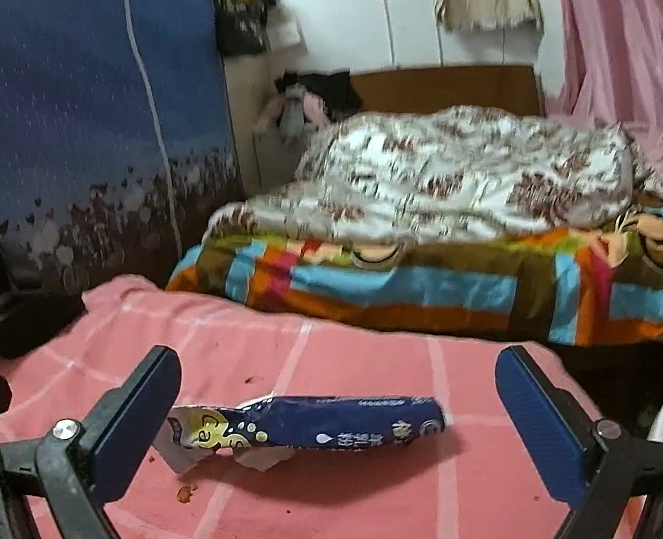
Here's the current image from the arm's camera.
pixel (209, 75) camera distance: 153.6 centimeters
pixel (97, 284) or pixel (320, 2) nearer camera: pixel (97, 284)
pixel (209, 75)–pixel (104, 227) distance: 101.3 centimeters
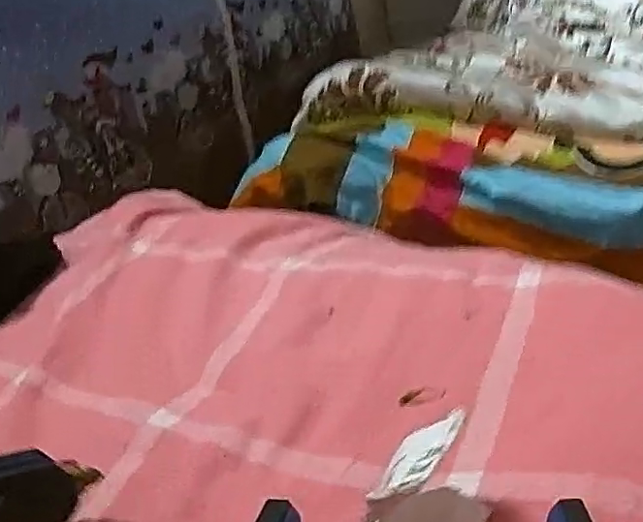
pixel (64, 105) camera distance: 90.7 centimeters
pixel (257, 366) or pixel (262, 25) nearer camera: pixel (257, 366)
pixel (459, 46)–pixel (257, 366) distance: 82.3 centimeters
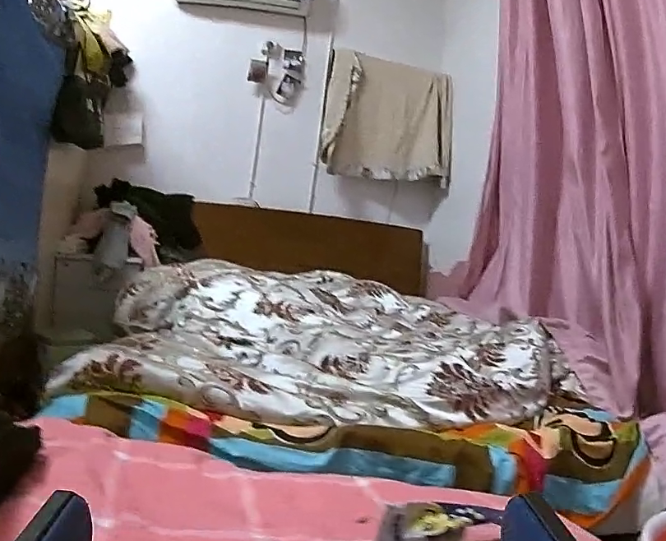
pixel (67, 27) camera distance: 167.0 centimeters
pixel (537, 57) or pixel (297, 450) nearer camera: pixel (297, 450)
pixel (229, 134)–pixel (297, 450) distance: 226.4 centimeters
